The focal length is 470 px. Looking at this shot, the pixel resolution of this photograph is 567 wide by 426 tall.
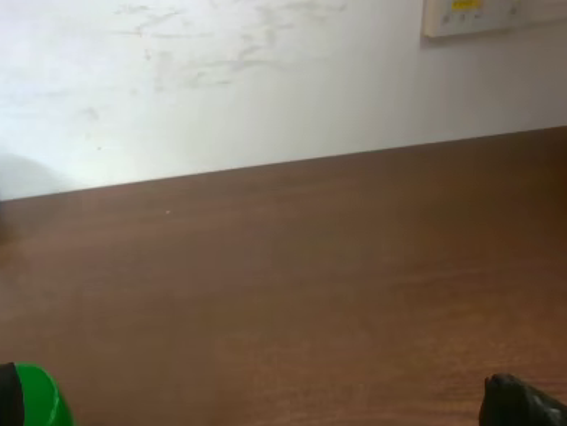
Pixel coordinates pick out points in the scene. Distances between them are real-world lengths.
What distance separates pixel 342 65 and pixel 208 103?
0.17 metres

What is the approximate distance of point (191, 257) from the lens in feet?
1.48

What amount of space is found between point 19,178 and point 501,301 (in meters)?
0.56

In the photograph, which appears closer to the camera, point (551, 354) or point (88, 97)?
point (551, 354)

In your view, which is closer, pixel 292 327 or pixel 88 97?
pixel 292 327

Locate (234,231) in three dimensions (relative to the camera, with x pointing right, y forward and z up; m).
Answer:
(-0.053, 0.490, -0.020)

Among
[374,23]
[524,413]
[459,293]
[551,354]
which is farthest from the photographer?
[374,23]

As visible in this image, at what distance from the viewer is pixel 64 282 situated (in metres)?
0.42

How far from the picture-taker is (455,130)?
2.236 ft

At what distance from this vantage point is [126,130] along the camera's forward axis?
1.897 feet

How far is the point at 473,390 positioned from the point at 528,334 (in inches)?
2.93

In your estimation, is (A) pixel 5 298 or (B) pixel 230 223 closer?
(A) pixel 5 298

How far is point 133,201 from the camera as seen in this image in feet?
1.85

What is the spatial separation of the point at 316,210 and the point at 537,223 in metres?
0.22

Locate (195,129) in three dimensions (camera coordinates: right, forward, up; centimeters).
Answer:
(-11.4, 59.8, 10.7)

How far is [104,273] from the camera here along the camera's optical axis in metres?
0.43

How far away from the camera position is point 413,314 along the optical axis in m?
0.37

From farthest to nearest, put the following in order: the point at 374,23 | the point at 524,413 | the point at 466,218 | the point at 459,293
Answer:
1. the point at 374,23
2. the point at 466,218
3. the point at 459,293
4. the point at 524,413

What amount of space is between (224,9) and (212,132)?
0.15 m

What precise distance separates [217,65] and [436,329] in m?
0.39

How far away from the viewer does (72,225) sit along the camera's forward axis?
0.52 metres

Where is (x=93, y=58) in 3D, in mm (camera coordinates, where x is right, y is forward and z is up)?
(-223, 531, 180)

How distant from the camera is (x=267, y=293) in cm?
39.6
